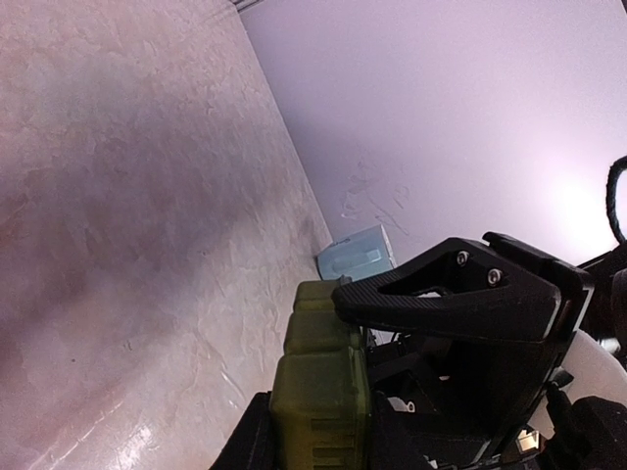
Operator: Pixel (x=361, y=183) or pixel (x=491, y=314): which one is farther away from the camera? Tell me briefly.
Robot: Comparing how far pixel (x=361, y=183) and pixel (x=491, y=314) are from the camera, the farther is pixel (x=361, y=183).
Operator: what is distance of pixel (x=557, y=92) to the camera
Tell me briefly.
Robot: The camera is separated from pixel (x=557, y=92) by 59 cm.
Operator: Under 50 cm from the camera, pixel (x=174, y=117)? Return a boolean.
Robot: true
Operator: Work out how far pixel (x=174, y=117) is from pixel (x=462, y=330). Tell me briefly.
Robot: As the crow flies, pixel (x=174, y=117) to pixel (x=462, y=330) is 27 cm.
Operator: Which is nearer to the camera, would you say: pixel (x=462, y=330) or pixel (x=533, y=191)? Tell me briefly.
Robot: From the camera's viewpoint, the closer of pixel (x=462, y=330) and pixel (x=533, y=191) is pixel (x=462, y=330).
